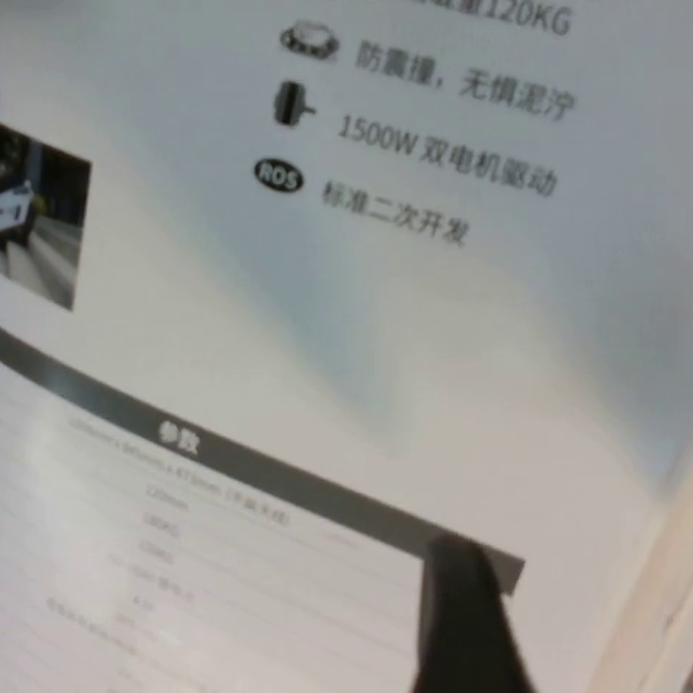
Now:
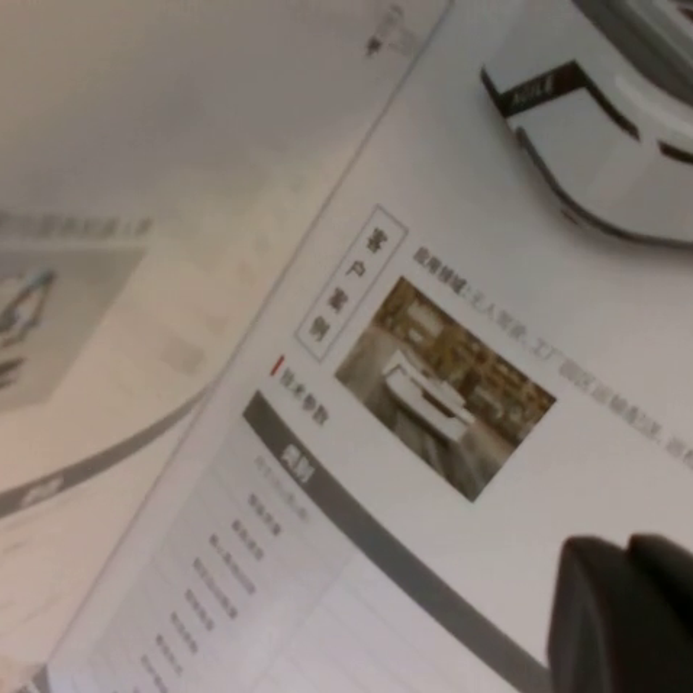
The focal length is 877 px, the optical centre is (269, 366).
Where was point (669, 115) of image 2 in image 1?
out of view
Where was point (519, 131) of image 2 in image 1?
out of view
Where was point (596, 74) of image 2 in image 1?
out of view
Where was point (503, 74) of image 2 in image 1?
out of view
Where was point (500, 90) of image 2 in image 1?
out of view
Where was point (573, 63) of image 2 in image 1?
out of view
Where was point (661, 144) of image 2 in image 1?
out of view
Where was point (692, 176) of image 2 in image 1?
out of view
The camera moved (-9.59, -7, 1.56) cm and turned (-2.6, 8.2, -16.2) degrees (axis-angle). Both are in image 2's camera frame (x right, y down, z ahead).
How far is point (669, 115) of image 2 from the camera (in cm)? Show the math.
Same point in image 1: out of view, so can't triangulate
Depth: about 15.1 cm
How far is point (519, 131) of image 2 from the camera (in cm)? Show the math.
Same point in image 1: out of view, so can't triangulate
Depth: about 16.6 cm
